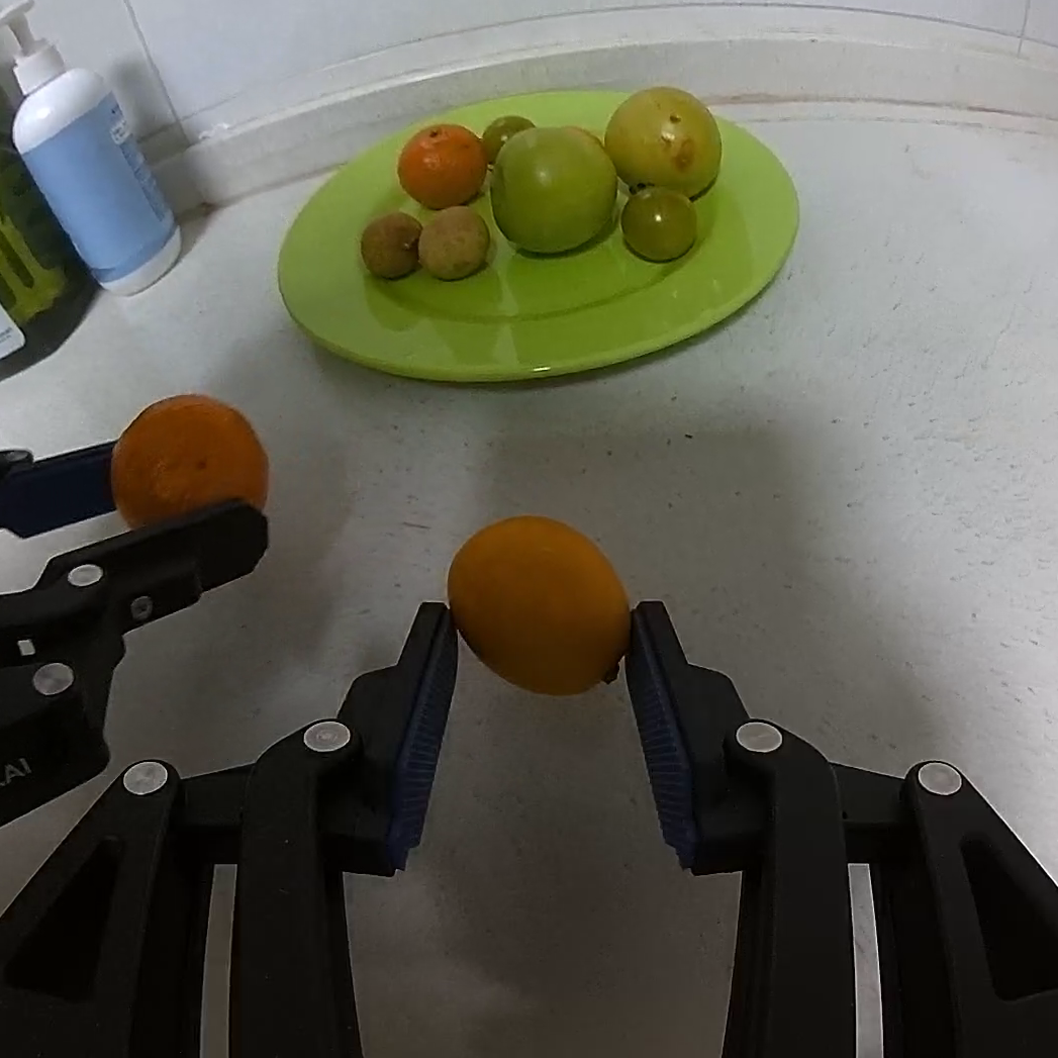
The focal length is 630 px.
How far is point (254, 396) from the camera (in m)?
0.225
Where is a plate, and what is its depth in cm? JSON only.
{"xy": [529, 314], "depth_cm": 21.7}
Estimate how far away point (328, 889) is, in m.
0.051
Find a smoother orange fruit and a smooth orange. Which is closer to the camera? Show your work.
Smoother orange fruit: at (540, 602), depth ≈ 10.6 cm
Smooth orange: at (444, 160), depth ≈ 25.1 cm
Depths: 10.6 < 25.1
Closer: smoother orange fruit
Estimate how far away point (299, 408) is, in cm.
21.6
